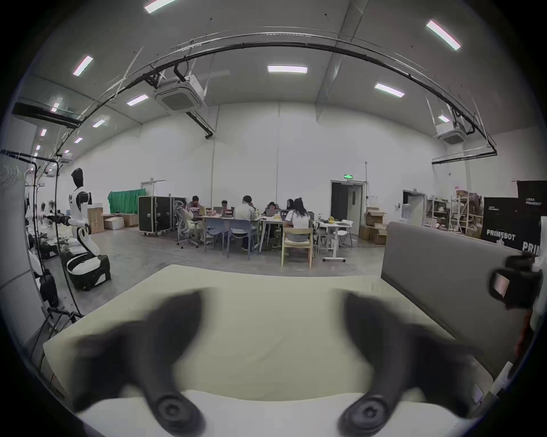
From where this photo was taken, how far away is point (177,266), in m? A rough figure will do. 1.3 meters
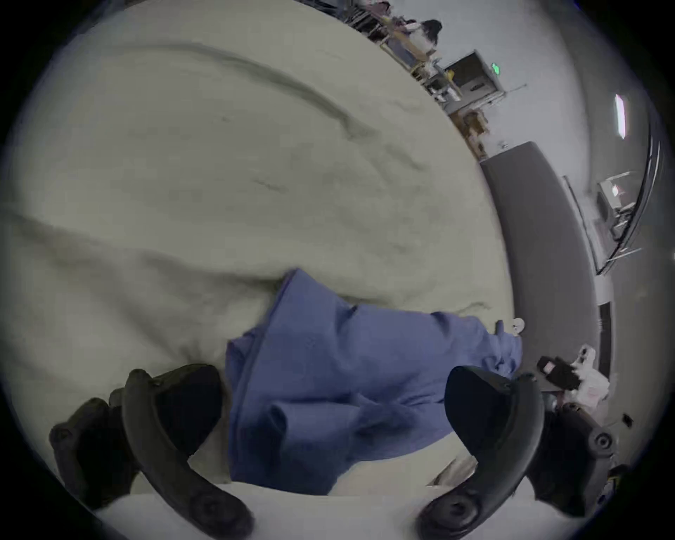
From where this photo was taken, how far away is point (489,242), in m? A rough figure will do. 0.5 meters
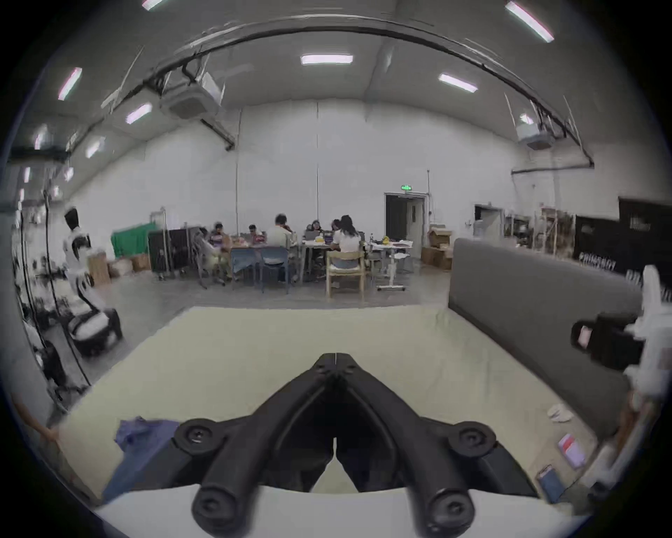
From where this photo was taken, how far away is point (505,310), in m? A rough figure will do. 0.8 meters
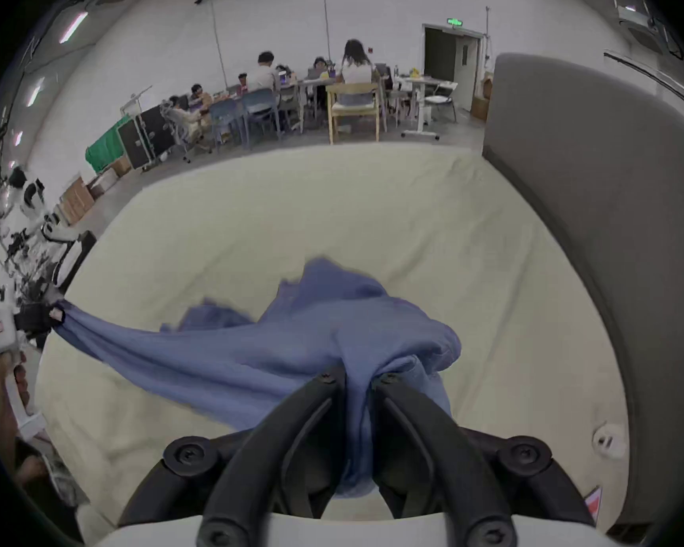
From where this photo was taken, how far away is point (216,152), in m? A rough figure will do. 2.9 meters
